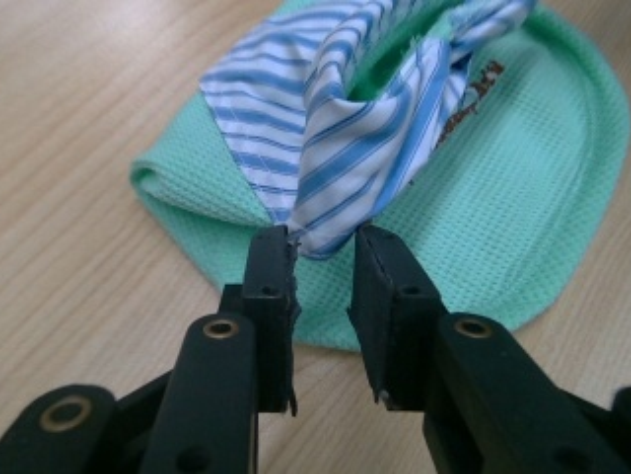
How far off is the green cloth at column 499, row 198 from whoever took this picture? 16.4 centimeters
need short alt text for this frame A black gripper over a mint green cloth item with blue and white striped fabric on a wood-grain surface.
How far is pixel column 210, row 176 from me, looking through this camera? 14.3 centimeters
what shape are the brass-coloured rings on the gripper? They are round.
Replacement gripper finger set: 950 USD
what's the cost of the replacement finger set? The replacement gripper finger set costs 950 USD.
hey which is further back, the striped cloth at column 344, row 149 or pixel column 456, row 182 pixel column 456, row 182
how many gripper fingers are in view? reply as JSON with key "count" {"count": 2}
